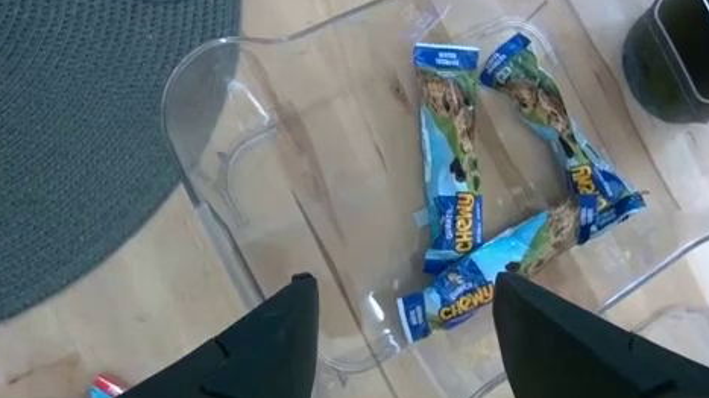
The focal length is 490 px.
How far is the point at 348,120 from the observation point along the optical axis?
0.959 ft

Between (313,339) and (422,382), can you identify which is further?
(422,382)

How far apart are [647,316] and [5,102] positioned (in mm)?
391

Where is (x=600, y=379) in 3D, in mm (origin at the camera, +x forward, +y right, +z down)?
(66, 34, 25)

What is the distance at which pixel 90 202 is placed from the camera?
0.851 feet

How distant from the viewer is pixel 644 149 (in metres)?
0.328

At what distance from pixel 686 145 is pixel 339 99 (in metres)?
0.244

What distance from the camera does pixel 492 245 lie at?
0.889 ft

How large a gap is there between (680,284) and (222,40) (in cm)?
32.7

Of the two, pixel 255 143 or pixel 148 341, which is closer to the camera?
pixel 148 341

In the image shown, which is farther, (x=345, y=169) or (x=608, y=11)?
(x=608, y=11)

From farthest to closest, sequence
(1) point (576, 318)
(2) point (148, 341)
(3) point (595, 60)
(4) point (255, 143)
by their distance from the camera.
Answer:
1. (3) point (595, 60)
2. (4) point (255, 143)
3. (2) point (148, 341)
4. (1) point (576, 318)

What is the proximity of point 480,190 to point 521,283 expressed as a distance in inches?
7.22

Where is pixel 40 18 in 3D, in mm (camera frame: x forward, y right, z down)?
(269, -166, -95)

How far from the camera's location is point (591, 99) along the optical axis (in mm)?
326

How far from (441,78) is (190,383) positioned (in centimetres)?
24.9

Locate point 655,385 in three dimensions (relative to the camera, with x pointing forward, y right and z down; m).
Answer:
(0.059, 0.037, 0.023)

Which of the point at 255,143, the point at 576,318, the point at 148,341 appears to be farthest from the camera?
the point at 255,143

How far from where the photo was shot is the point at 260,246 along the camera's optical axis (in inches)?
10.74

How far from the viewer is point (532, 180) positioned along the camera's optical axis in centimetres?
30.8

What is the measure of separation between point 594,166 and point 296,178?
17.2 cm

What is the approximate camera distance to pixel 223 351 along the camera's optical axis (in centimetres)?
7.0

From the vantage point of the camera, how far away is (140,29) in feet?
0.915
